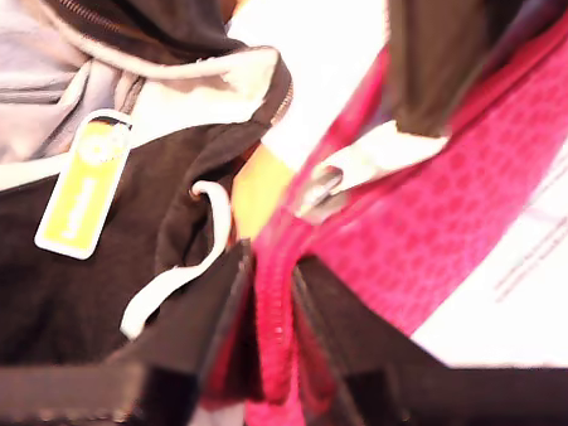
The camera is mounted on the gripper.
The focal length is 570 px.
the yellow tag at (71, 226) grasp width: 3.6 cm
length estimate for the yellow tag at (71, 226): 10.2 cm
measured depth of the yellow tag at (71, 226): 36.9 cm
